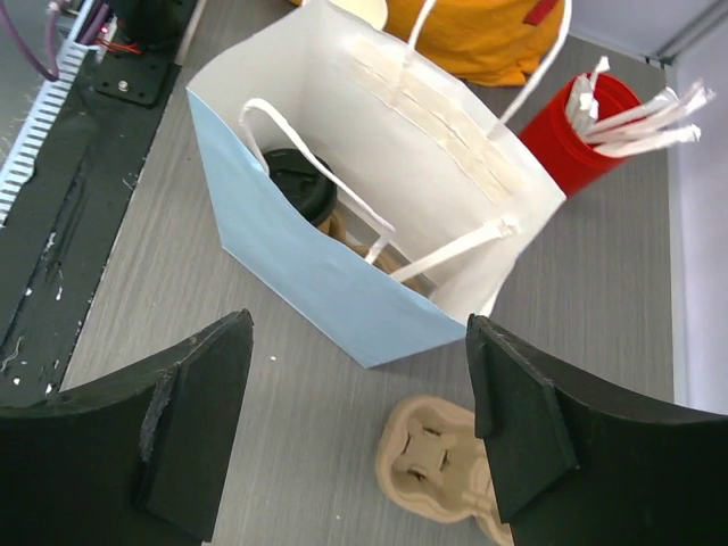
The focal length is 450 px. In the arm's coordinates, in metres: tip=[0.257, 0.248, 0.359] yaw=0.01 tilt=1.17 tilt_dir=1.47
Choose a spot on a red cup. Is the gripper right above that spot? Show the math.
Red cup: at (570, 159)
Where the gripper would land: (278, 376)
Gap right in the picture ≈ 0.277 m
Gap up in the picture ≈ 0.221 m
Picture right, in the arm's axes = (cos(yaw), sin(yaw)) = (cos(0.01), sin(0.01)) = (1.000, 0.010)
Picture up, in the arm's axes = (-sin(yaw), cos(yaw)) = (-0.010, 1.000)
Move = gap right * picture right + gap up * picture up = 0.277 * (1.000, 0.010) + 0.221 * (-0.010, 1.000) = (0.275, 0.224) m
Target = tip + move = (0.257, 0.248) + (0.275, 0.224) = (0.532, 0.472) m
Length of the move = sqrt(0.275^2 + 0.224^2) = 0.355 m
Lined up (within 0.02 m)? 0.355 >= 0.02, so no
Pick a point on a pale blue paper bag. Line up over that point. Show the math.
Pale blue paper bag: at (332, 74)
Where the gripper would land: (278, 376)
Gap right in the picture ≈ 0.010 m
Gap up in the picture ≈ 0.212 m
Picture right, in the arm's axes = (cos(yaw), sin(yaw)) = (cos(0.01), sin(0.01)) = (1.000, 0.010)
Picture up, in the arm's axes = (-sin(yaw), cos(yaw)) = (-0.010, 1.000)
Move = gap right * picture right + gap up * picture up = 0.010 * (1.000, 0.010) + 0.212 * (-0.010, 1.000) = (0.008, 0.212) m
Target = tip + move = (0.257, 0.248) + (0.008, 0.212) = (0.265, 0.460) m
Length of the move = sqrt(0.008^2 + 0.212^2) = 0.212 m
Lined up already (within 0.02 m)? 0.212 >= 0.02, so no
